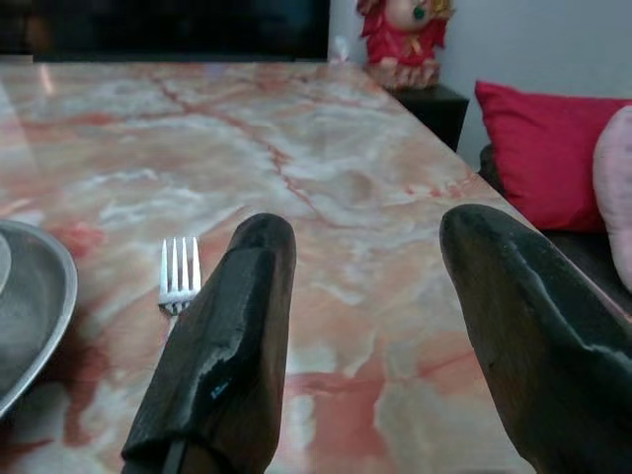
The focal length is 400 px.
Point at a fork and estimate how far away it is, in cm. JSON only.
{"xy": [179, 290], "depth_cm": 23.4}
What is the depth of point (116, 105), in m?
0.550
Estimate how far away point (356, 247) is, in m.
0.285
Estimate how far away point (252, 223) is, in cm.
9.4
